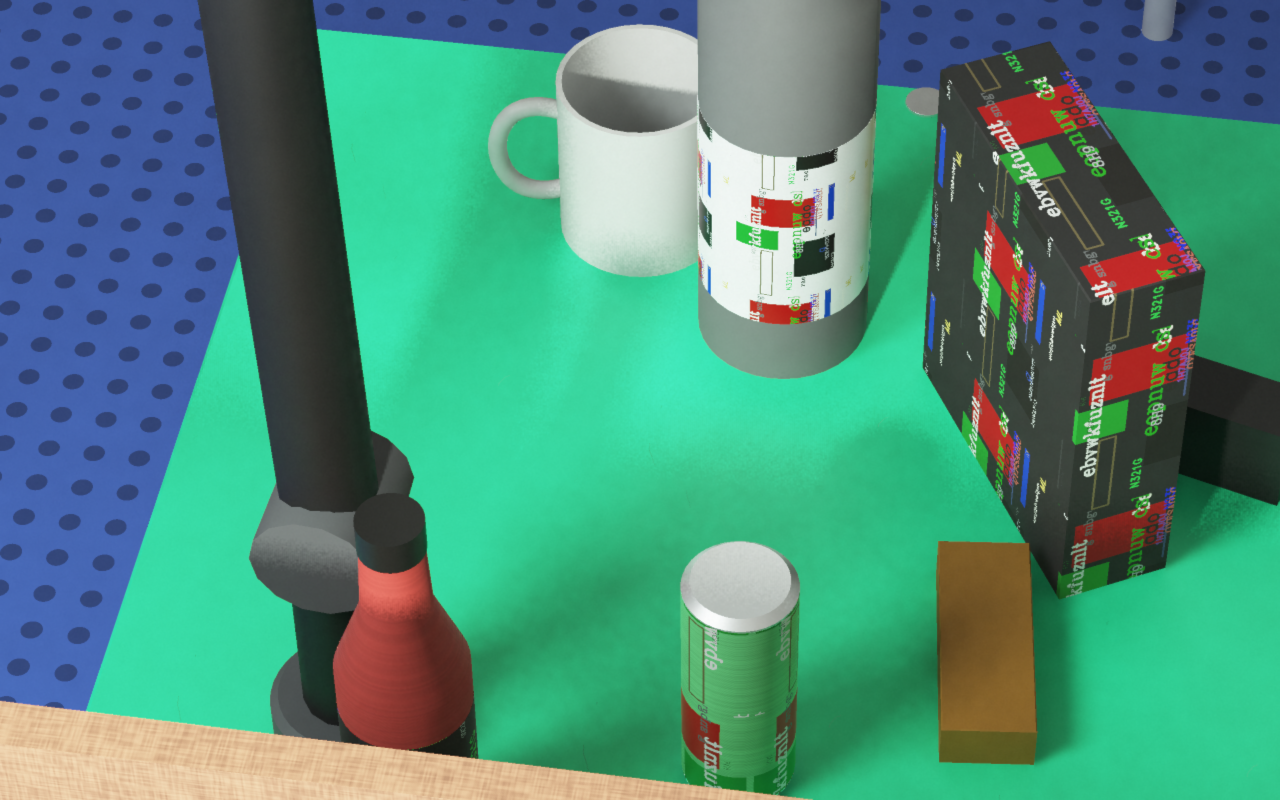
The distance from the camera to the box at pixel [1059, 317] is 1.74 m.
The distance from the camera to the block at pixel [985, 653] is 1.79 m.
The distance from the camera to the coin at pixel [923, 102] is 2.09 m.
